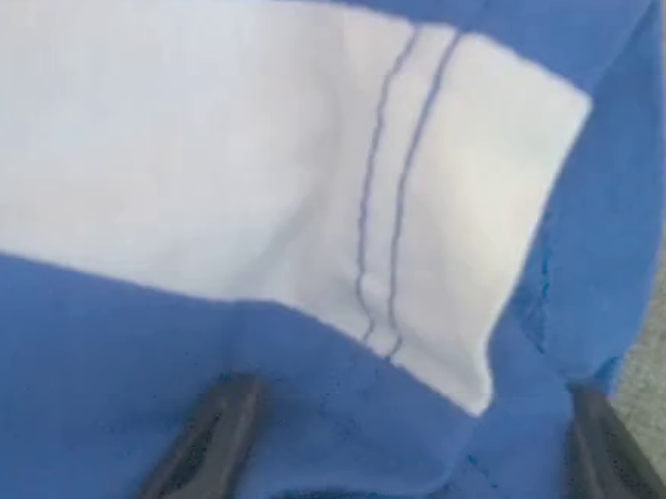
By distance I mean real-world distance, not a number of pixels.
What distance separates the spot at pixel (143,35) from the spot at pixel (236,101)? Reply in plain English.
That's roughly 1.5 cm.

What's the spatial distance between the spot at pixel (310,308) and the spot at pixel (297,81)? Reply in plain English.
Approximately 2.8 cm.

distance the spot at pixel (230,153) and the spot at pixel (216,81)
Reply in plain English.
Close to 0.9 cm.

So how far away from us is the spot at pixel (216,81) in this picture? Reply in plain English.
I'd say 9.8 cm.

